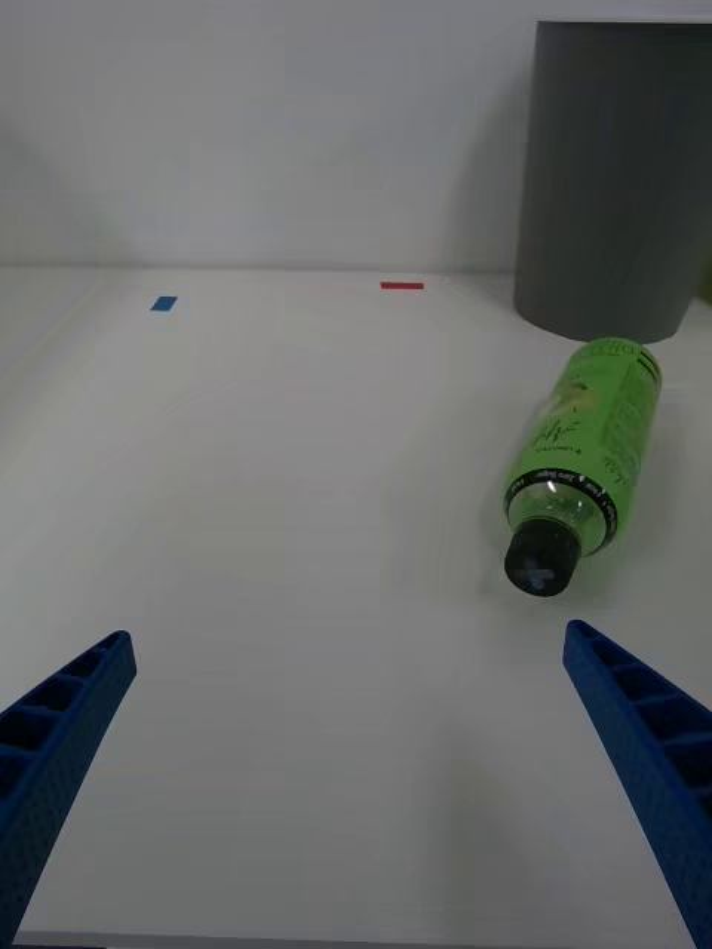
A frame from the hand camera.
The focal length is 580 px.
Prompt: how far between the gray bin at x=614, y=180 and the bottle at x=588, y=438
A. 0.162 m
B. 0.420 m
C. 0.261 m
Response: C.

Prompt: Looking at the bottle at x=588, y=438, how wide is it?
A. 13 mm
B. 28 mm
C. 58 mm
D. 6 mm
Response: C.

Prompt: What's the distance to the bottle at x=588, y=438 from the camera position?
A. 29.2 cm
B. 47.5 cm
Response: A.

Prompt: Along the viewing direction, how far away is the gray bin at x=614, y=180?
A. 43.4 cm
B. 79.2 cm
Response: A.

